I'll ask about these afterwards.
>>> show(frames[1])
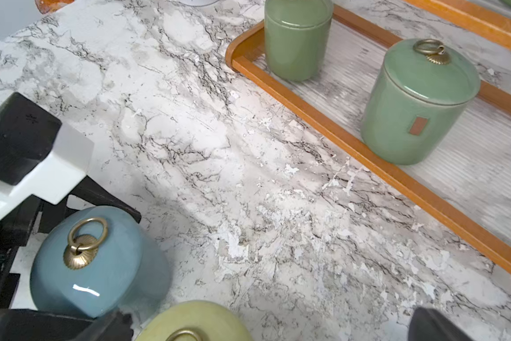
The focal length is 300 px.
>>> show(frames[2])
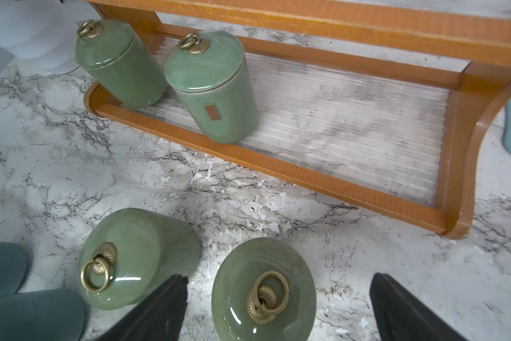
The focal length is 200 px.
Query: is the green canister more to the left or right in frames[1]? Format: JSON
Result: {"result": "right"}
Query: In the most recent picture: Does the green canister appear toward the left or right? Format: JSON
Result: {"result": "left"}
